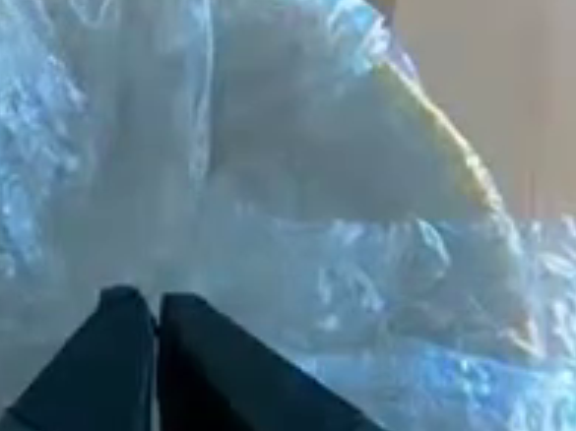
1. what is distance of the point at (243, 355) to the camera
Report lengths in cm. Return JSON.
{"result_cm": 8.9}
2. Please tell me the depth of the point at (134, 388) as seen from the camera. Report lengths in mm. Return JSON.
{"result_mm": 79}
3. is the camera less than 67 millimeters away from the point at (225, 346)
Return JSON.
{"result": false}
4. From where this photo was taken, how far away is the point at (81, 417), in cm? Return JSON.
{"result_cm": 7.3}
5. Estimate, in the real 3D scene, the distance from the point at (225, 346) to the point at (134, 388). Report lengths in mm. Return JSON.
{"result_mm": 13}
